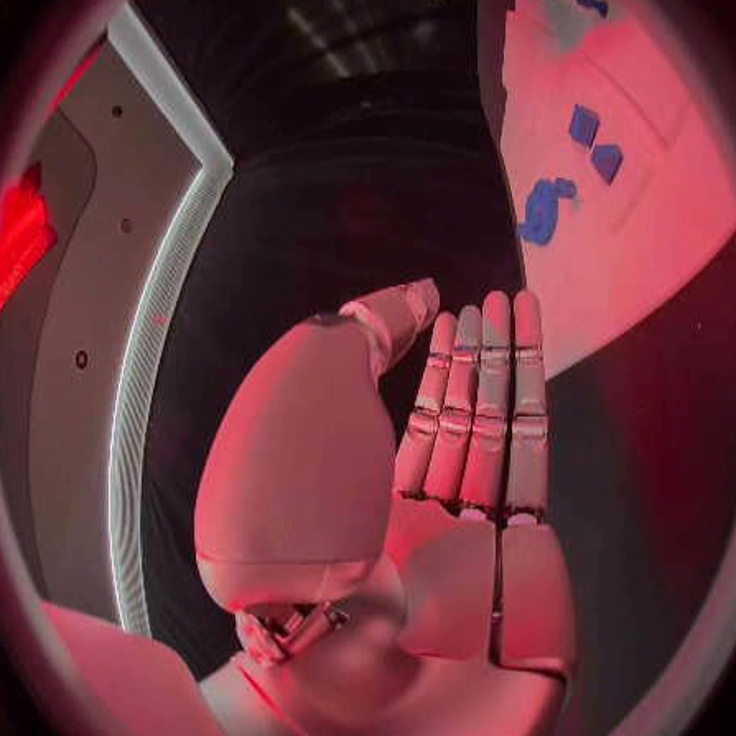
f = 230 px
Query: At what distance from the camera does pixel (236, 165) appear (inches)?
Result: That's 53.6 inches.
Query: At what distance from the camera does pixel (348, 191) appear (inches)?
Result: That's 35.3 inches.
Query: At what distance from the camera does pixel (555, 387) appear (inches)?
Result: That's 7.0 inches.
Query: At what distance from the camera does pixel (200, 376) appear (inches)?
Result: That's 37.7 inches.
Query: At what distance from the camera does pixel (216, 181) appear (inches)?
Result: That's 50.6 inches.
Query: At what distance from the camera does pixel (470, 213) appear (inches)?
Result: That's 28.2 inches.
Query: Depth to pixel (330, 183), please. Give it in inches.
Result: 37.2 inches or so.
